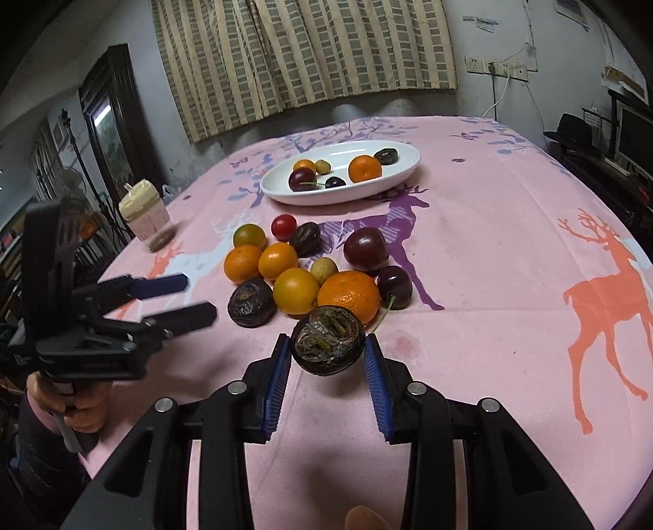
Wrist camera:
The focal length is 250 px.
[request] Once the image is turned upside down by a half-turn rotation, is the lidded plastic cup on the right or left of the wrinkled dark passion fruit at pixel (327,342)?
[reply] right
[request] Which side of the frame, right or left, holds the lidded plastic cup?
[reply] left
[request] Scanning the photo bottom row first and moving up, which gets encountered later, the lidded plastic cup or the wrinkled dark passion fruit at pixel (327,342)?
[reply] the lidded plastic cup
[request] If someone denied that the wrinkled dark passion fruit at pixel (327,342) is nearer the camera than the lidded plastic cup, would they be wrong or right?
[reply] wrong
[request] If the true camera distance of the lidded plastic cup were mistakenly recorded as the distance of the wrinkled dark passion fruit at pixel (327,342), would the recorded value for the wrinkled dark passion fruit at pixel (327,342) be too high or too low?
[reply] too high
